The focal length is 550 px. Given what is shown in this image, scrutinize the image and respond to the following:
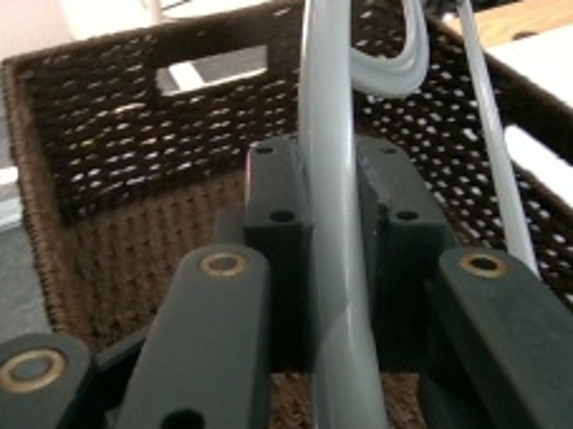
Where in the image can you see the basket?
(109, 147)

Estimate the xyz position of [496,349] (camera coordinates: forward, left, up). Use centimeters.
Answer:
(6.3, -2.4, -1.6)

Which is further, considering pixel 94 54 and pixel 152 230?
pixel 152 230

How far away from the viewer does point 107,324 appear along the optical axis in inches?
12.46

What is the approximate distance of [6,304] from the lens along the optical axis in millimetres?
1189

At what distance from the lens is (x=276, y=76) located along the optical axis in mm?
403

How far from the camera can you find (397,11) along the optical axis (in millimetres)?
391

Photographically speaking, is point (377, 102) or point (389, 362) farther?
point (377, 102)

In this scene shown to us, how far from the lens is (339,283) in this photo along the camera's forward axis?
0.089m

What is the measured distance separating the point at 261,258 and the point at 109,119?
1.011ft

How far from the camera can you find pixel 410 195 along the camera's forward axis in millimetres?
94

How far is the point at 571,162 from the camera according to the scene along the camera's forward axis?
288mm

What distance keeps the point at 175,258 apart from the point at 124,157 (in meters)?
0.084

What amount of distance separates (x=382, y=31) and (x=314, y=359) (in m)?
0.362

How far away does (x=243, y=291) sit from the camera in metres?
0.074

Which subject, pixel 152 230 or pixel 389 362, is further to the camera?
pixel 152 230

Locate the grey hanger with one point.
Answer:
[336, 246]

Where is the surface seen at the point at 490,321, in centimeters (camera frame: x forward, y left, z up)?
(6.7, -2.5, -1.3)

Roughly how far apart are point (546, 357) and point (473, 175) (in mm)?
312
